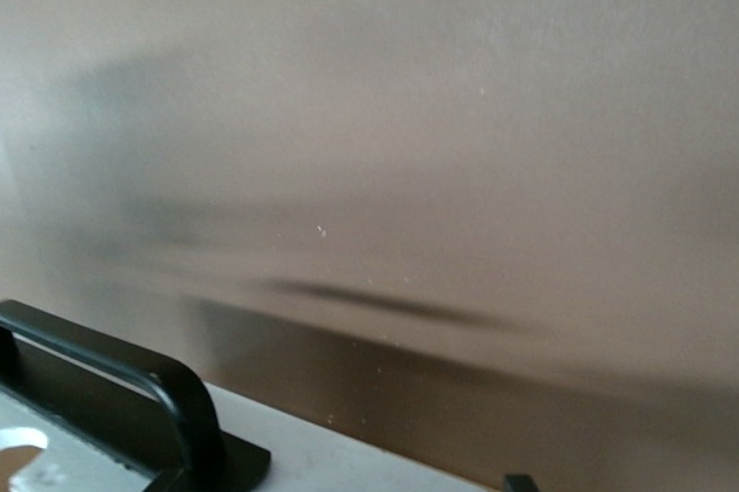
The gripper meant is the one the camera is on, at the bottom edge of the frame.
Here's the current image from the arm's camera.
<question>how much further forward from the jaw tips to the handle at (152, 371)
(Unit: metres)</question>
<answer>0.009 metres</answer>
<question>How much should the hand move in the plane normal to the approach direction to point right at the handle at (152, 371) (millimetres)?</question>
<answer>left: 63 millimetres, up: 33 millimetres</answer>
